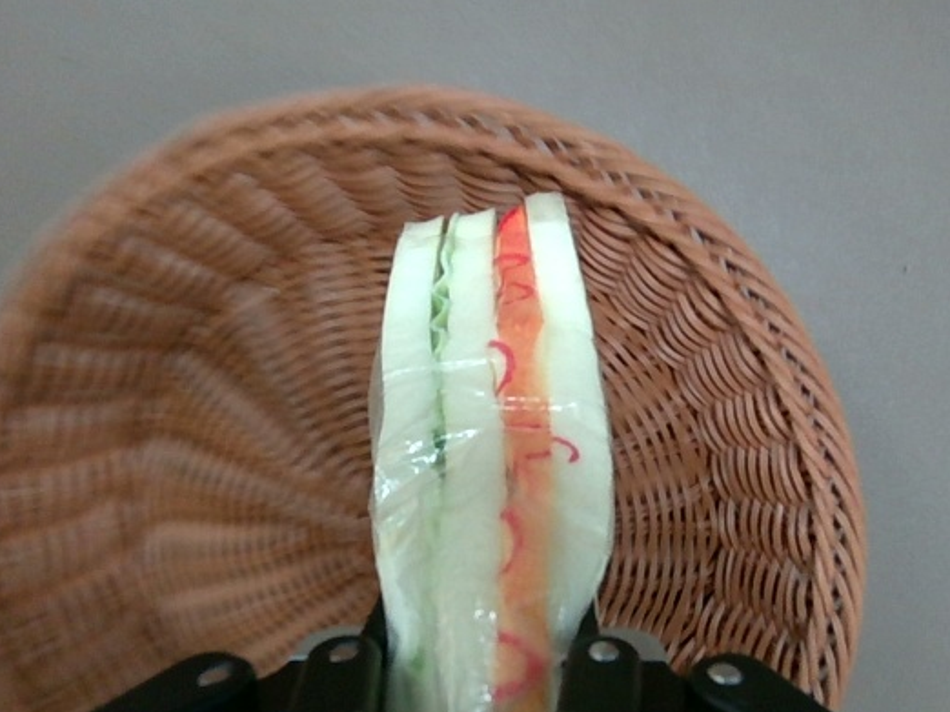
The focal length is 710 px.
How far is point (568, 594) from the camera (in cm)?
13.0
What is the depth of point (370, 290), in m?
0.26
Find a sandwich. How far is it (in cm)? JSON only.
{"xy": [490, 472], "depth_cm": 13.6}
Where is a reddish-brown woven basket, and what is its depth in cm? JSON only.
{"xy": [199, 397], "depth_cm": 26.3}
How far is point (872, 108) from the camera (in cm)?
26.4
